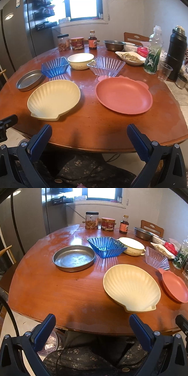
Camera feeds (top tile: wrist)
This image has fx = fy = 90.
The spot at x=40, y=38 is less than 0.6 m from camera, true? no
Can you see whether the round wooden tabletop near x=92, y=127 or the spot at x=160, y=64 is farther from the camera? Farther: the spot at x=160, y=64
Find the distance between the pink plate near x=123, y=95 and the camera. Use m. Maybe 0.244 m.
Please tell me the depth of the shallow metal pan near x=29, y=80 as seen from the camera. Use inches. Roughly 13.0 in.
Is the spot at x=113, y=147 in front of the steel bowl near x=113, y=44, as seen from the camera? yes
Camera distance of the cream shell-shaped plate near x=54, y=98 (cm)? Roughly 24.1 cm.
